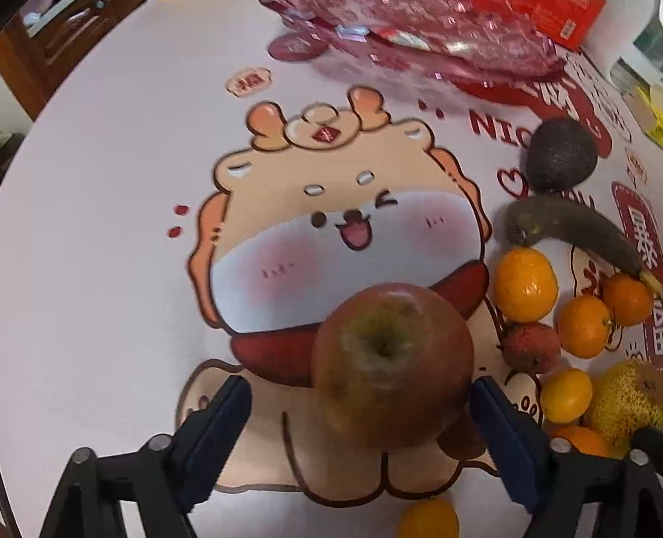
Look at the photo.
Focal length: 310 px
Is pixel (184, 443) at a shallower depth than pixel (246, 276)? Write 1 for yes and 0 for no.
1

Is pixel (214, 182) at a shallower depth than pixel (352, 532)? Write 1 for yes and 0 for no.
0

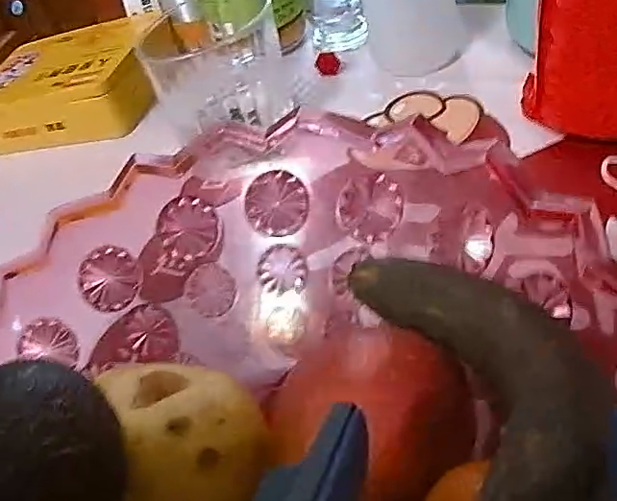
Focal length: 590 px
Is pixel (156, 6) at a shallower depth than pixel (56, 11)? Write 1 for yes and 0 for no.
1

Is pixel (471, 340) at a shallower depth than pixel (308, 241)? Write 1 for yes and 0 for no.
1

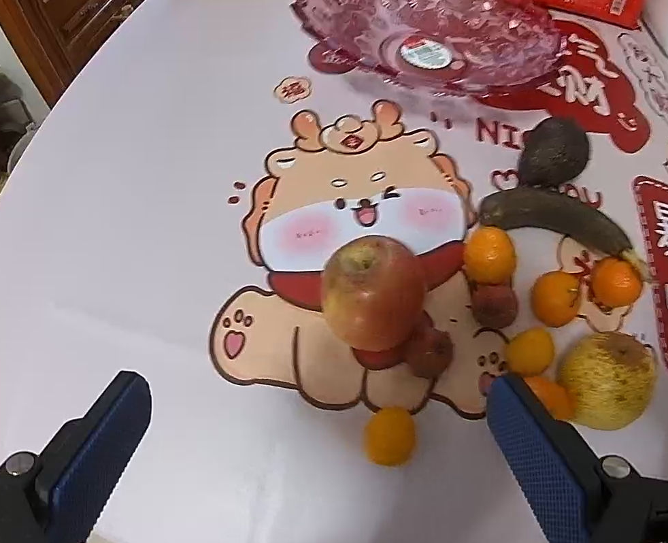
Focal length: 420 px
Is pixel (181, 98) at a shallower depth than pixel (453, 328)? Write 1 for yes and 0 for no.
0

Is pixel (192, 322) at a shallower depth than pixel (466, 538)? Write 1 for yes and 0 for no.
0

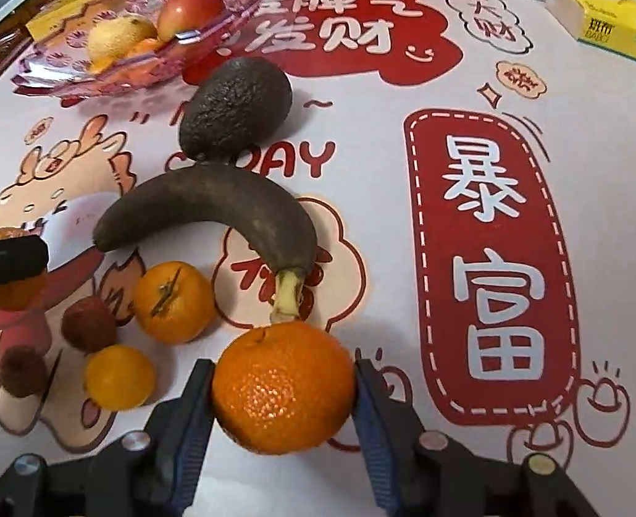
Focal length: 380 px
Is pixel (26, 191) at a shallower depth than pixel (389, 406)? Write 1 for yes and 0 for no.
0

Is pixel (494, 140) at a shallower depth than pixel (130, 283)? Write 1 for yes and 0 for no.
0

